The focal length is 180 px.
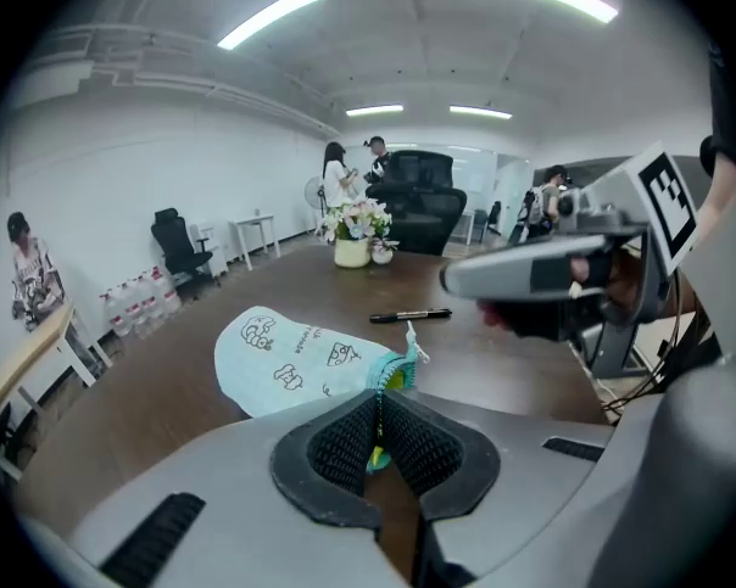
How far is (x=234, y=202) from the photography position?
268.2 cm

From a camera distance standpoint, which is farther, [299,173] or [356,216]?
[299,173]

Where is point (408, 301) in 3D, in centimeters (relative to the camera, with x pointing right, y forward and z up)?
(8.2, 36.5, -1.5)

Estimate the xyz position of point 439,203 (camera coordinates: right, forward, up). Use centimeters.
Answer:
(33.8, 80.4, 43.6)

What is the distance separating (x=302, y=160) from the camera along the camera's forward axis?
3933 mm

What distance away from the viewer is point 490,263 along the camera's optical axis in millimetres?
95

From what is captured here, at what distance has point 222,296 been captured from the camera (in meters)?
0.393

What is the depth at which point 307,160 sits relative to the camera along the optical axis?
408.3 cm

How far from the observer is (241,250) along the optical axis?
3.056 metres

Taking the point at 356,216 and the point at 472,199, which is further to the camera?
the point at 472,199

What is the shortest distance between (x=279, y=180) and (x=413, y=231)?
3.994 m

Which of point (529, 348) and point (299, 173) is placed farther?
point (299, 173)

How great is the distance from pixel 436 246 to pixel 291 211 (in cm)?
419.0

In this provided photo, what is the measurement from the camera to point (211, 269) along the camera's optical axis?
232.6 centimetres

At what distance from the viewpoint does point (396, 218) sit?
2.912 ft

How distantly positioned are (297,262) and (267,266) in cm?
10.1

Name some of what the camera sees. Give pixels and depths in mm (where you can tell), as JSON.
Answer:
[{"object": "pen", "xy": [410, 314], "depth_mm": 311}, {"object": "pouch", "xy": [295, 362]}]

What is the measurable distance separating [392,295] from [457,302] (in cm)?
13.6
